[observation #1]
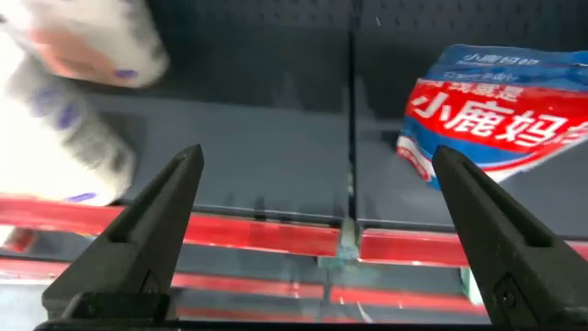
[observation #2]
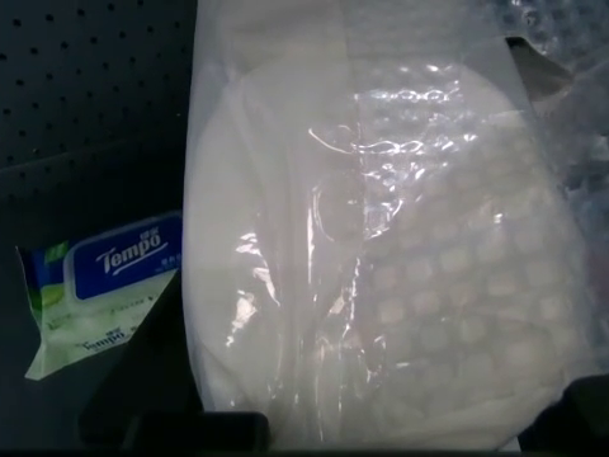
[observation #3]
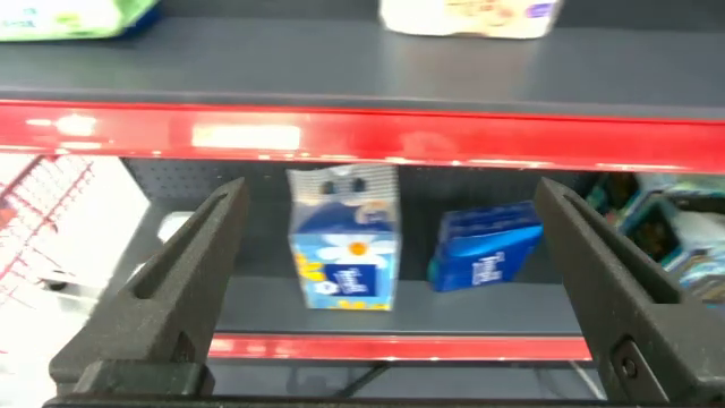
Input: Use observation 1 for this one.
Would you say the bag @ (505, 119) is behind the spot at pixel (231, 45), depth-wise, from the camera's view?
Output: No
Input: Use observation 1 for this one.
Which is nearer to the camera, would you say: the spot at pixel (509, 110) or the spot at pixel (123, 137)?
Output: The spot at pixel (509, 110) is the nearer one.
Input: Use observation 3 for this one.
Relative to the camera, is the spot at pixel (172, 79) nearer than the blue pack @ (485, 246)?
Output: Yes
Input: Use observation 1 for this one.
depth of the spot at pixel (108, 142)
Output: 27cm, roughly.
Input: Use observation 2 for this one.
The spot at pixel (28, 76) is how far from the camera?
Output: 38cm.
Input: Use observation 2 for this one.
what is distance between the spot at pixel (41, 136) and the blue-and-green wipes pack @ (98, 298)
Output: Best guess: 20cm.
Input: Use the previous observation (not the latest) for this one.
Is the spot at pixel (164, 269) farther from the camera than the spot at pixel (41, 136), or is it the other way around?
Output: The spot at pixel (41, 136) is further.
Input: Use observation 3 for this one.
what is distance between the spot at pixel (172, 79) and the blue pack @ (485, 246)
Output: approx 43cm
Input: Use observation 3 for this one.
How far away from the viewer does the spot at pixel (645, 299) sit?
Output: I'd estimate 8cm.
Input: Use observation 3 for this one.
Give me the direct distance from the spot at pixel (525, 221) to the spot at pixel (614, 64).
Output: My estimate is 25cm.
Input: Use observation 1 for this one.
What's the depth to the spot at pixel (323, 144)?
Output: 32cm.
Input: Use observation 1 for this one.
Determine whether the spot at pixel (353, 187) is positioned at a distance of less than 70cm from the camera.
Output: Yes
